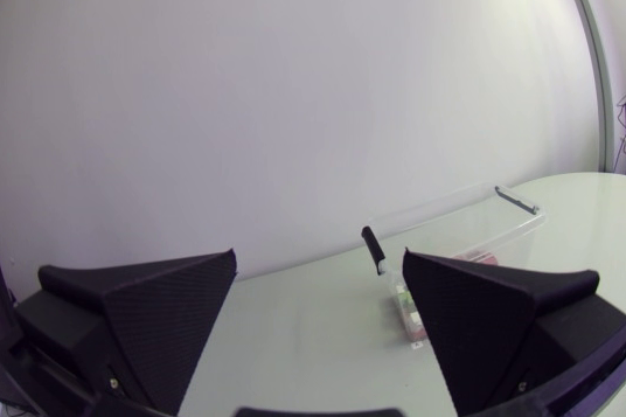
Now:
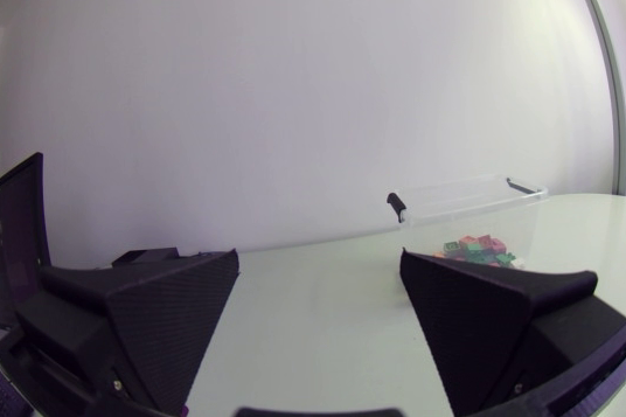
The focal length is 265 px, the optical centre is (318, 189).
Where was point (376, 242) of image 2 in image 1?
[357, 259]
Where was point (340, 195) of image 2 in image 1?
[312, 213]
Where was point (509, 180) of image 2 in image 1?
[498, 189]
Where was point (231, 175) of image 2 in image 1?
[193, 208]
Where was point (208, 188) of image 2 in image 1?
[172, 224]
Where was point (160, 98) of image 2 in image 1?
[105, 134]
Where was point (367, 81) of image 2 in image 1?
[326, 83]
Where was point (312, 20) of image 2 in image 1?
[256, 20]
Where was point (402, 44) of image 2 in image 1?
[363, 35]
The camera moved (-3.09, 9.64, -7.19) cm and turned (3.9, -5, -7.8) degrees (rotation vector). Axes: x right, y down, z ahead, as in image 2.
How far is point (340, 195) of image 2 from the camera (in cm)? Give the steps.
Same point in image 1: (312, 213)
Lens distortion: small
Without the rotation = (312, 213) rotated by (-3.9, 5, 7.8) degrees = (331, 232)
Disparity in y = 232 - 195 = 37 px
Pixels from centre = 232 - 189 = 43 px
Depth = (focal length × move down - pixels from centre × move ahead) / disparity = (265 × 9.64 - 43 × (-7.19)) / 37 = (2554.6 - (-309.17)) / 37 = 2863.77 / 37 = 77.4 cm
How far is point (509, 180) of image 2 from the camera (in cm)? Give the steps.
Same point in image 1: (498, 189)
Lens distortion: too large to triangulate
Estimated depth ≈ 46.1 cm
